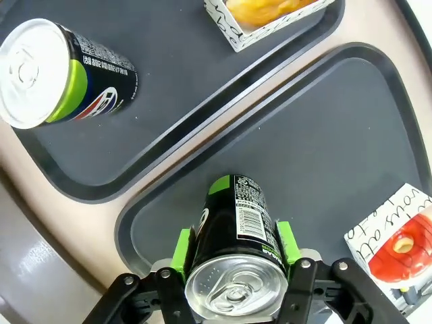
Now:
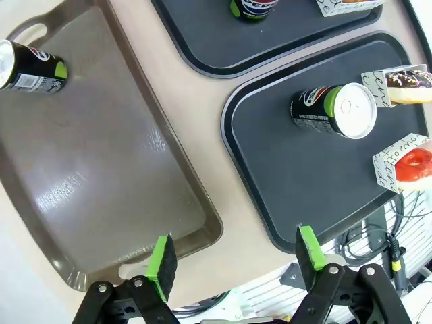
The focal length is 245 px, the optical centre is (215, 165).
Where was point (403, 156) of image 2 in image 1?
[388, 241]
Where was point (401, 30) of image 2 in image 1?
[385, 25]
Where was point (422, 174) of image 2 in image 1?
[409, 270]
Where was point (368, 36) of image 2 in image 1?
[327, 60]
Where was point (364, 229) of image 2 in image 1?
hidden
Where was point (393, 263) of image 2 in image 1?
hidden
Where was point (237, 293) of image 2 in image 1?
out of view
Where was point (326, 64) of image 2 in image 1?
[251, 135]
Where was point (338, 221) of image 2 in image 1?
hidden
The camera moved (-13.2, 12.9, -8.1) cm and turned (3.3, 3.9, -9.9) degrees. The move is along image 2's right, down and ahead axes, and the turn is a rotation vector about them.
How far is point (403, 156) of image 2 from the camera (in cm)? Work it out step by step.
Same point in image 1: (388, 241)
Lens distortion: too large to triangulate
Depth by eye ≈ 28.8 cm
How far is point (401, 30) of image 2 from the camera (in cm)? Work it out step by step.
Same point in image 1: (385, 25)
Lens distortion: too large to triangulate
Depth by eye ≈ 28.2 cm
